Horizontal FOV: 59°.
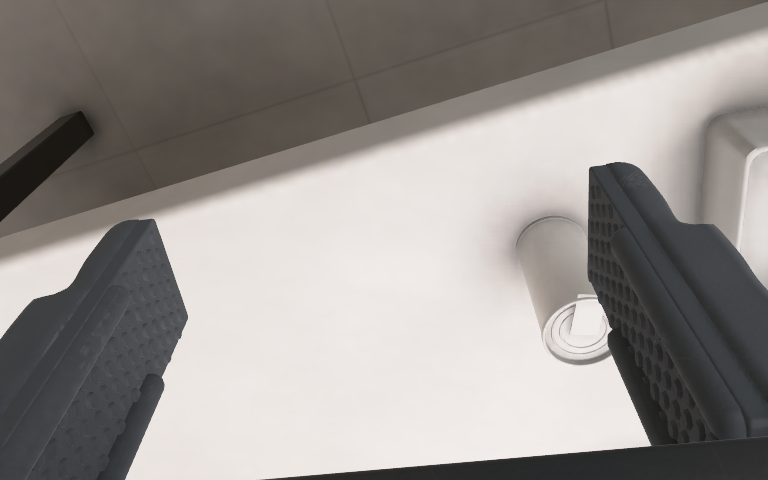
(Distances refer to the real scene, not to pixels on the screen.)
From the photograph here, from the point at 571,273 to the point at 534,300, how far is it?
0.025 metres

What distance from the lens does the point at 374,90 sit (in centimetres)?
109.2

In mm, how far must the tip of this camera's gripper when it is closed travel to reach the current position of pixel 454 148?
228

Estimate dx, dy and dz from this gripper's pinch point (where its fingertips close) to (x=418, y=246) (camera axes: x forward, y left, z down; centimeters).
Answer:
(24.9, -2.3, 0.2)

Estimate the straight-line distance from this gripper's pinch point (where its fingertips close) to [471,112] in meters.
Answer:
0.235

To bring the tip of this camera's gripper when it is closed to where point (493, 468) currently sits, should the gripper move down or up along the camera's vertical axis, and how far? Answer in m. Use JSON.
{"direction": "down", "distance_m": 0.020}

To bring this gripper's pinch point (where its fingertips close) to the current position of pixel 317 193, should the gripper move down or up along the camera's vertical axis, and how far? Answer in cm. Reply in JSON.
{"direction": "up", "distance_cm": 2.8}

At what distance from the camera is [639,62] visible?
0.356m

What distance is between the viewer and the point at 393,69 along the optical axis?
107.5 centimetres

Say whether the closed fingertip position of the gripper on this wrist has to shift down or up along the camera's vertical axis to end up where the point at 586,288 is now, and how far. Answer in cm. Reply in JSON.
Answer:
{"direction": "down", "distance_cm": 2.2}

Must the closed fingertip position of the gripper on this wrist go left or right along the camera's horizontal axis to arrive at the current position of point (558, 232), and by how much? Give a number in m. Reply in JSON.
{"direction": "right", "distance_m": 0.099}

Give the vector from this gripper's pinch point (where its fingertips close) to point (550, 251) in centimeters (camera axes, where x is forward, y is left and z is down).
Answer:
(20.8, -9.1, 0.5)

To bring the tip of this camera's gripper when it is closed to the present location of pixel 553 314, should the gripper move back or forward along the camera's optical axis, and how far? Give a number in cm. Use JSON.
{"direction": "forward", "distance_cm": 16.9}

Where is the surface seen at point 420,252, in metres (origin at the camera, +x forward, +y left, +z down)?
(0.405, -0.022, 0.008)

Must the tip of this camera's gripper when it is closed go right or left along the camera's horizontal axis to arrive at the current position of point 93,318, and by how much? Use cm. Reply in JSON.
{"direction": "left", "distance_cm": 4.9}

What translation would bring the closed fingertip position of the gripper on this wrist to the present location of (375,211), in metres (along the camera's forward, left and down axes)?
(0.238, 0.003, -0.018)

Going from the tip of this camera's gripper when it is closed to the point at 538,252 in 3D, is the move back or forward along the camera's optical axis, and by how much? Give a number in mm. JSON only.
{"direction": "forward", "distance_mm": 215}

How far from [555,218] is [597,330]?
8.2cm

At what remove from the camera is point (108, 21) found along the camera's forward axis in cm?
104.4

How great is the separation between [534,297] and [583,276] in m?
0.029
